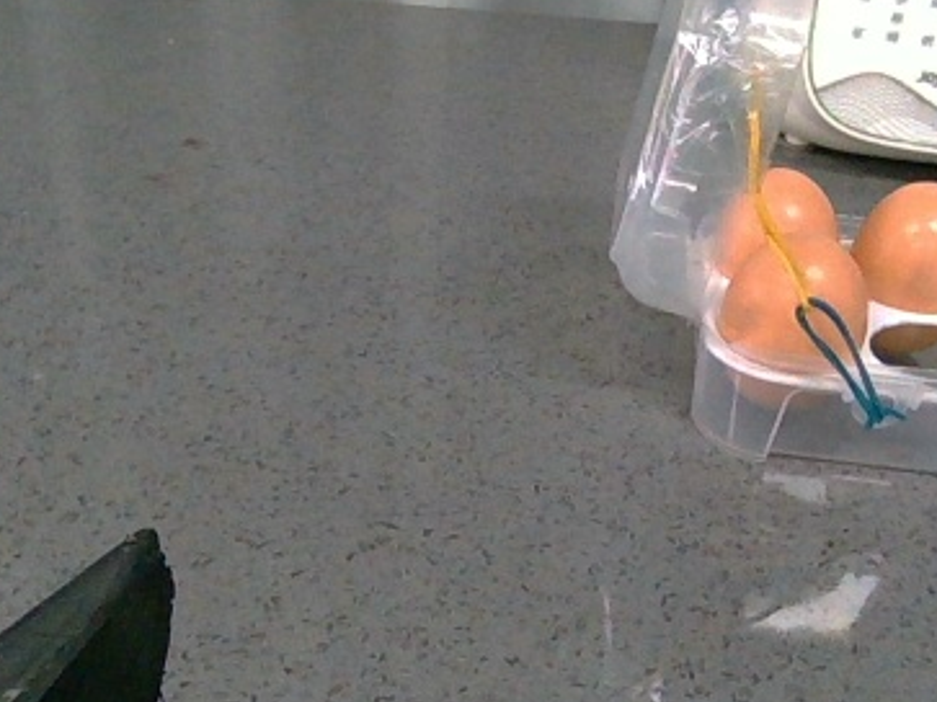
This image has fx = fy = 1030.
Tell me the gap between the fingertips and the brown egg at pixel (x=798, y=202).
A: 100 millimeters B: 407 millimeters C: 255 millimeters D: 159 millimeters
C: 255 millimeters
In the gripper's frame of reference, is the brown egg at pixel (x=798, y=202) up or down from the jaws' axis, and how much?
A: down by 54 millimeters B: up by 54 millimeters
A: down by 54 millimeters
